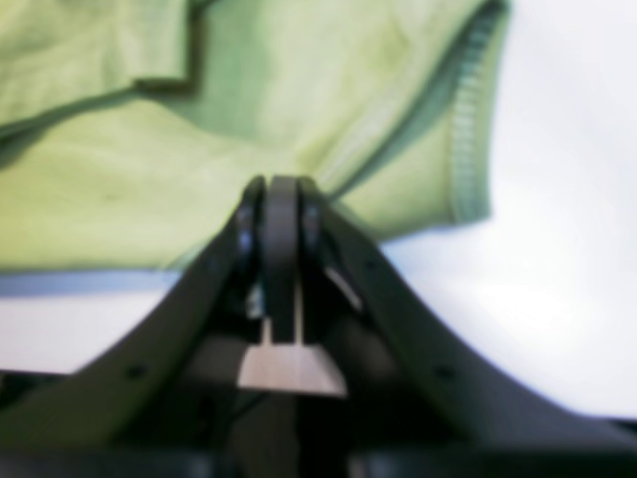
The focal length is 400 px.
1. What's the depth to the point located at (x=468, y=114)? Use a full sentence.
The distance from the camera to the point located at (x=468, y=114) is 4.4 inches.
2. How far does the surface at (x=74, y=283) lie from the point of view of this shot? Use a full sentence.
The surface at (x=74, y=283) sits 5.8 inches from the camera.
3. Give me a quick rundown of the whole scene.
A crumpled, folded piece of fabric in light green lies on a white surface. Dark gripper fingers reach up from the bottom of the frame, with their tips at the fabric's lower edge. Below the white surface's front edge it's mostly dark, and the image is blurry.
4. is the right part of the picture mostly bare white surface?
Yes, mostly bare white.
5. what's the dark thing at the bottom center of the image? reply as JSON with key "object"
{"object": "robot gripper fingers"}
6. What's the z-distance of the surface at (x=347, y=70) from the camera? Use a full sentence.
Looking through the camera, the surface at (x=347, y=70) is about 5.0 inches away.
